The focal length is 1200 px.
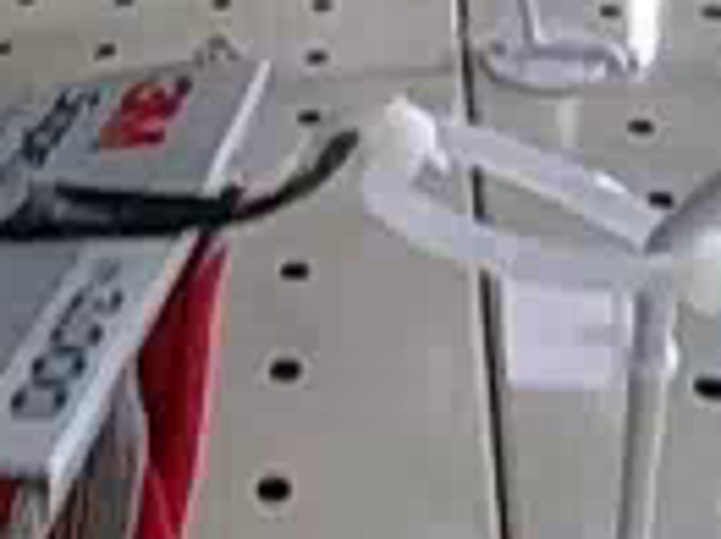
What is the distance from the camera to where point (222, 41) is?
13.46 inches

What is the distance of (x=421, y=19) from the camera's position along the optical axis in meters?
0.36

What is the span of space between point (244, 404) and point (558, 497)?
0.06m

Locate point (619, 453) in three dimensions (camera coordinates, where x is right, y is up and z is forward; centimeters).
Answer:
(4.8, -3.5, 23.3)

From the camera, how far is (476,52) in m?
0.35

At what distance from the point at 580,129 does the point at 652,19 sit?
0.212ft

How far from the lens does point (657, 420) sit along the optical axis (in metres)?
0.16

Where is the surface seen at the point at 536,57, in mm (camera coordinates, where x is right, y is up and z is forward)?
(49, 61, 342)

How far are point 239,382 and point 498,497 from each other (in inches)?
2.21

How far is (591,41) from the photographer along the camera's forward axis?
34.5 centimetres

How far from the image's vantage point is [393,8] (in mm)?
363

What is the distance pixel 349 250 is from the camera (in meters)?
0.27

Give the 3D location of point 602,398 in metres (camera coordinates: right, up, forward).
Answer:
(0.047, -0.025, 0.243)

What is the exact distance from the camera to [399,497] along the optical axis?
0.22 meters

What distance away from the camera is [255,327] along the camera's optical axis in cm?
25.4
